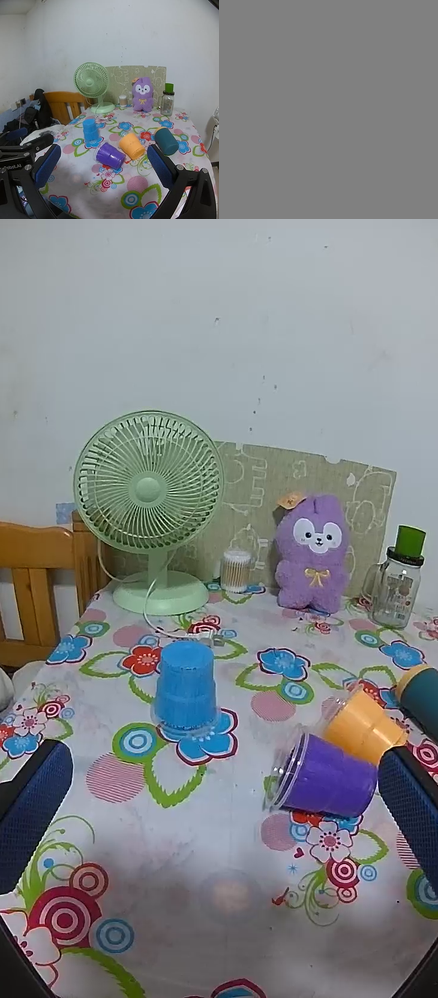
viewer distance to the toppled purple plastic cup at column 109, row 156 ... 269 millimeters
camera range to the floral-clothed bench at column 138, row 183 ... 222 millimeters
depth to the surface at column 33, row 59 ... 895 millimeters
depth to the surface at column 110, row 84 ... 755 millimeters
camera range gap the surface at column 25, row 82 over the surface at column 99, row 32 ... 456 millimeters
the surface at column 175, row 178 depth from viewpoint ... 54 millimeters
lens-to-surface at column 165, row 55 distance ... 544 millimeters
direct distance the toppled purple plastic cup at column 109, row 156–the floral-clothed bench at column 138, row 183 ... 118 millimeters
